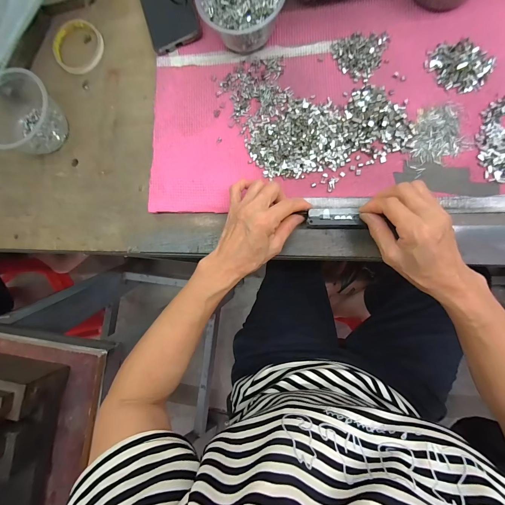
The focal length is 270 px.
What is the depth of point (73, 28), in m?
0.43
